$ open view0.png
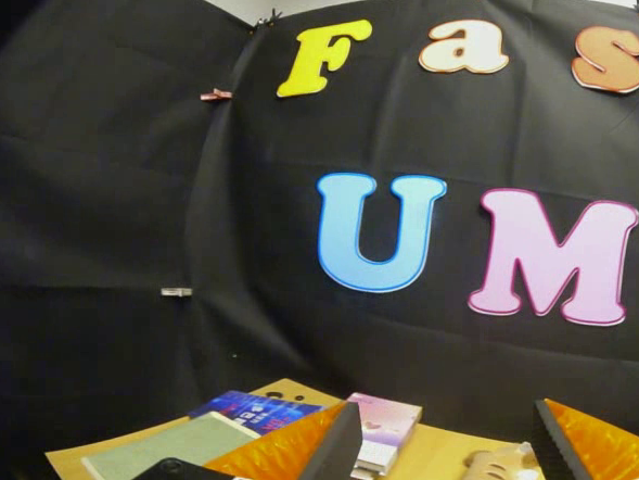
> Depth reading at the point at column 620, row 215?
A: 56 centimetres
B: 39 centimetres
A
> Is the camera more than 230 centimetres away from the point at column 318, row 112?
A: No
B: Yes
A
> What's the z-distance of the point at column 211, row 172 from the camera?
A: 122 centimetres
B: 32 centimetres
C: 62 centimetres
A
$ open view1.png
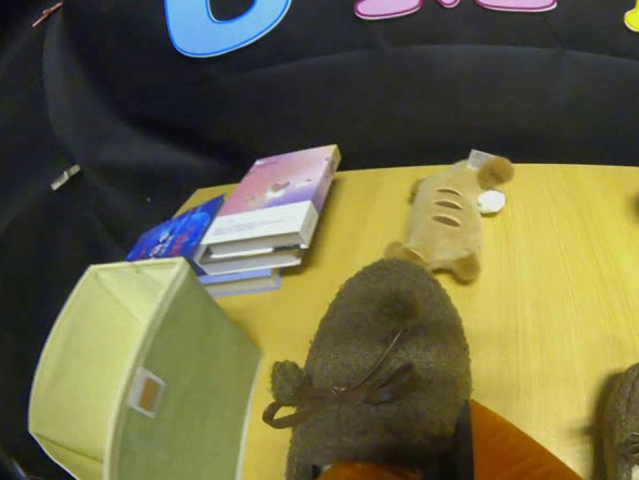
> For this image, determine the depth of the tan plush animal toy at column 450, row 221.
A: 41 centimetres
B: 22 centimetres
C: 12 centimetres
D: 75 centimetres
A
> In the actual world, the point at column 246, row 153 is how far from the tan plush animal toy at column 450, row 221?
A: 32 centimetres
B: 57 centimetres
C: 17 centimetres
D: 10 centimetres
B
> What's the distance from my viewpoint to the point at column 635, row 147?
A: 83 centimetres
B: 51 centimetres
B
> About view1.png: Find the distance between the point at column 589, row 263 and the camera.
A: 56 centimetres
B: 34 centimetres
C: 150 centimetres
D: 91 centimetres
B
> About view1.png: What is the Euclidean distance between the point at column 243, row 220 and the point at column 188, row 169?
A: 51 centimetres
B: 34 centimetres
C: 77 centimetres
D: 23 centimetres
A
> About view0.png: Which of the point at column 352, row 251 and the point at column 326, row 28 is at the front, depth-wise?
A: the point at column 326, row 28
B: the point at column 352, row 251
B
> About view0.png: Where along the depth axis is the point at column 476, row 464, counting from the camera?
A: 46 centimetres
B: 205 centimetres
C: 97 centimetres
A
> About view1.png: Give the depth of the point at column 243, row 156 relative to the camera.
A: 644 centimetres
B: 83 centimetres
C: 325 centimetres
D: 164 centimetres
B
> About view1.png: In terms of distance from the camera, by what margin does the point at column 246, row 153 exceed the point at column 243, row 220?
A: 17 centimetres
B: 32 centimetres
B
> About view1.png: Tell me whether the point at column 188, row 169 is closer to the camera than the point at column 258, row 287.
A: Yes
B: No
B
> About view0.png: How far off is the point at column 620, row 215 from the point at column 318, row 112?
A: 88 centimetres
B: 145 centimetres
A
